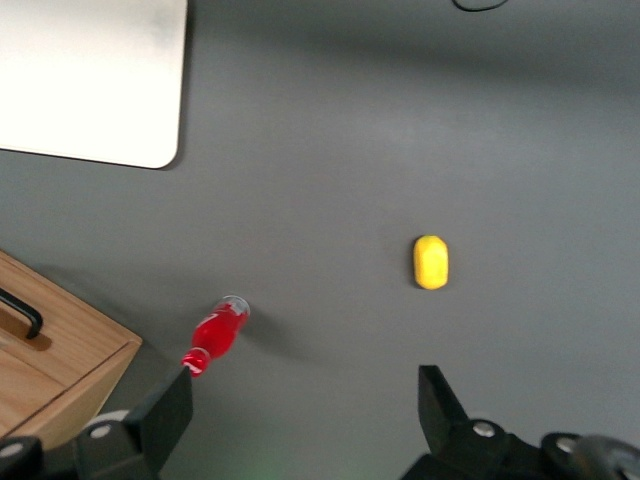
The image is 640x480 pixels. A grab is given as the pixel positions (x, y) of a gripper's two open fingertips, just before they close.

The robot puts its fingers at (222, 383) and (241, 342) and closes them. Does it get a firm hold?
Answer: No

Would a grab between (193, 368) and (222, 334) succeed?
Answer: Yes

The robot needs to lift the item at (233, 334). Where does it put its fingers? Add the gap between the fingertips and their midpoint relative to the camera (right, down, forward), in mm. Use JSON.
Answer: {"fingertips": [[180, 333], [230, 357]], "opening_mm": 67, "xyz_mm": [-144, 127, 464]}

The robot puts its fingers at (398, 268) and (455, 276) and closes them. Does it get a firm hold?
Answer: Yes

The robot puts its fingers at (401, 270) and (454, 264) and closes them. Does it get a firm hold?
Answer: Yes

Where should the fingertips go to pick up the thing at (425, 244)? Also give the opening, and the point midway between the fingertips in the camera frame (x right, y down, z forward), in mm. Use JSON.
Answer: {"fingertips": [[403, 268], [452, 253]], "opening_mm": 78, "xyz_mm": [156, 31, 584]}

